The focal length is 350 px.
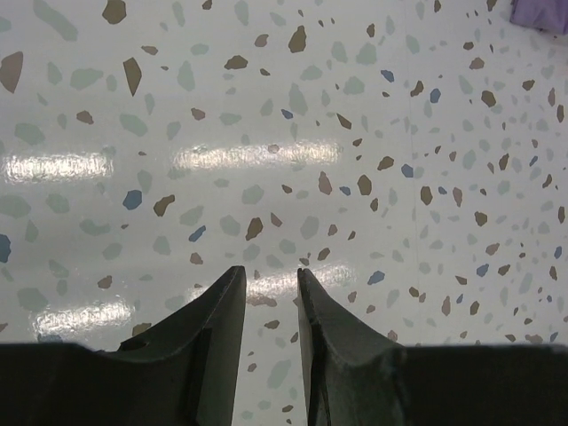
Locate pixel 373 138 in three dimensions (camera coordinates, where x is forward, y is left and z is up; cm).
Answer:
(32.0, -7.7, 7.2)

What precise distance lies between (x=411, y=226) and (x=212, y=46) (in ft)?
0.789

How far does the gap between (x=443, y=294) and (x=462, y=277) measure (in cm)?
3.0

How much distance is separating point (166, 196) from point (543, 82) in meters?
0.426

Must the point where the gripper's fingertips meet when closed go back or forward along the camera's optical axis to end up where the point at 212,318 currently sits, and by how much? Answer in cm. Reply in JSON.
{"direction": "back", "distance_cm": 5.9}

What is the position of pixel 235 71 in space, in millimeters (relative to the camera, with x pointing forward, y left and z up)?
(275, 43, 116)

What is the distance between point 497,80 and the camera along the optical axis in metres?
0.366

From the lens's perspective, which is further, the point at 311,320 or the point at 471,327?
the point at 471,327

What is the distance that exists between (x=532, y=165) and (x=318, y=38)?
0.287m

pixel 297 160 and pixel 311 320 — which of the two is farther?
pixel 297 160

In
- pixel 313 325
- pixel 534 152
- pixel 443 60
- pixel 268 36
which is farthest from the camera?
pixel 534 152

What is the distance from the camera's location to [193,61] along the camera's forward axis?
0.867ft

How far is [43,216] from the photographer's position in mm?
238

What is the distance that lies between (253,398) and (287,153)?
21.2cm

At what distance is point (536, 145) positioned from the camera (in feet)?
1.282

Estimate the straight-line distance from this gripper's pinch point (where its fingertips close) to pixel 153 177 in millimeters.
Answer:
156

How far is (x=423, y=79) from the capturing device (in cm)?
33.5

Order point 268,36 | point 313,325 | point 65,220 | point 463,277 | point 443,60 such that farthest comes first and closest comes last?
1. point 463,277
2. point 443,60
3. point 268,36
4. point 65,220
5. point 313,325

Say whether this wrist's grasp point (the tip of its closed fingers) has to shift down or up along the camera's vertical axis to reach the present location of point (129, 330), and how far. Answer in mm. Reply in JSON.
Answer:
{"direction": "down", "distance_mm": 62}

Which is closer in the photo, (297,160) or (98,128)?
(98,128)

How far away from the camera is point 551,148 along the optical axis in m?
0.399

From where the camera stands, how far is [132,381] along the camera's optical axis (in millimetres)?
45

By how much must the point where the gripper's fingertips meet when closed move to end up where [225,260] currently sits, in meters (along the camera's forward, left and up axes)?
(0.133, 0.044, -0.012)

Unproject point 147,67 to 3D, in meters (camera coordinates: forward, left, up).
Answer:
(0.254, 0.105, 0.110)

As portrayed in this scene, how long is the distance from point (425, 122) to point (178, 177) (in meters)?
0.239

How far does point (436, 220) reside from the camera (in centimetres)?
34.9

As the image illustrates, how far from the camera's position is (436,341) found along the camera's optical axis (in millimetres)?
359
